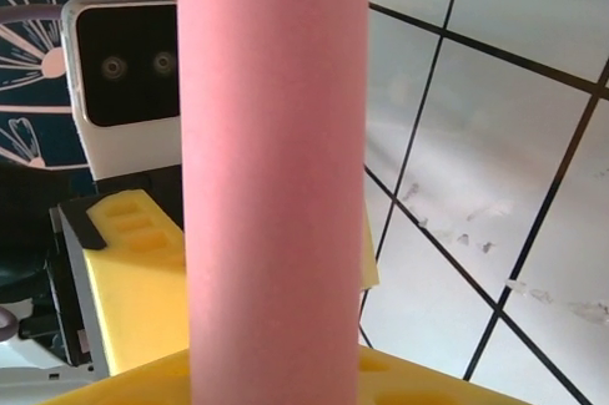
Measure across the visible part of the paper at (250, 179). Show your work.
Real span ≈ 2.0 cm
Opposite edges: (184, 179), (362, 179)
Span in the image = 362 − 184 = 178 px
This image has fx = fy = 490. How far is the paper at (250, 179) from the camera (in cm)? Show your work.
Distance from the camera = focal length × real span ÷ span in the image = 490 × 2.0 ÷ 178 = 5.5 cm
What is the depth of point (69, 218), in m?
0.144
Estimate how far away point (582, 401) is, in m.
0.177
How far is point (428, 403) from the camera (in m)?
0.070
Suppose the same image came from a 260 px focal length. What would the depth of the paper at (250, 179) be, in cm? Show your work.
Distance from the camera = focal length × real span ÷ span in the image = 260 × 2.0 ÷ 178 = 2.9 cm
